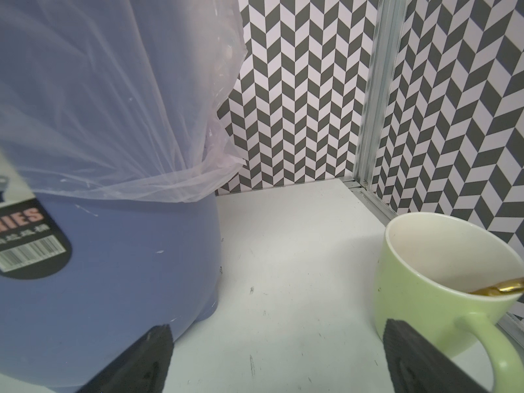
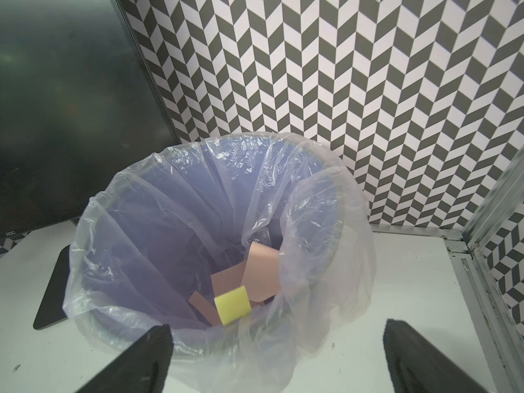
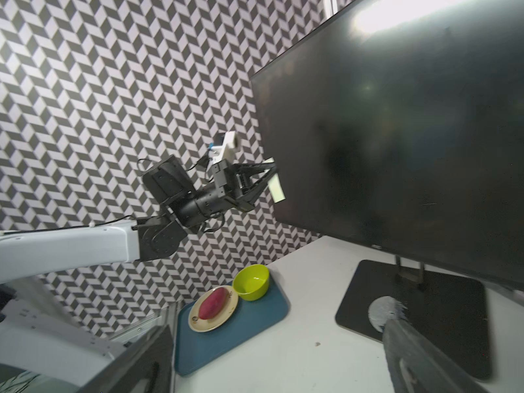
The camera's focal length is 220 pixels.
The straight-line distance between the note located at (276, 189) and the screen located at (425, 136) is 23 cm.
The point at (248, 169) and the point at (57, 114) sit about 47 cm from each other.
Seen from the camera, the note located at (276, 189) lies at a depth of 41 cm.
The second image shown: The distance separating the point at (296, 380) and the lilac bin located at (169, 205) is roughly 31 cm.
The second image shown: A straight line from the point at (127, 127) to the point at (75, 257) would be 18 cm long.
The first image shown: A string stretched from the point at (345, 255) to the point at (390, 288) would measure 13 cm.
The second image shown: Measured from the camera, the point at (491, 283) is 40 cm away.
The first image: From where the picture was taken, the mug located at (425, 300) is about 15 cm away.
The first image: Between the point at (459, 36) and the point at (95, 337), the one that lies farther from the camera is the point at (459, 36).
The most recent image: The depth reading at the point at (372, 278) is 53 cm.
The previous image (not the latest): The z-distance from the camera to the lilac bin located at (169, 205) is 28 cm.
